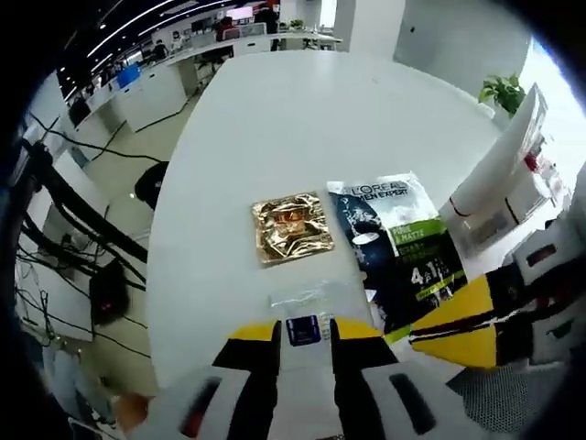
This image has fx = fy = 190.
Tell me which of the spot at pixel (326, 68) and the spot at pixel (427, 235) sits nearer to the lens. Answer in JSON.
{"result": "spot at pixel (427, 235)"}

Compared with the spot at pixel (380, 266), is the spot at pixel (175, 171) farther from the camera? Answer in JSON.
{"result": true}

Say whether the spot at pixel (307, 336) is located less than 20 cm from the camera that shot this. Answer in JSON.
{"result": true}

Let me know the depth of the spot at pixel (416, 325). Use centimetres. Answer in JSON.
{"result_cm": 8.2}

does the spot at pixel (438, 291) exceed 30 cm in distance from the camera
Answer in JSON.
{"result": false}

How far is it from the spot at pixel (380, 266) over to the spot at pixel (307, 336) (centimetres)? Answer in JSON.
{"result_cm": 8.2}

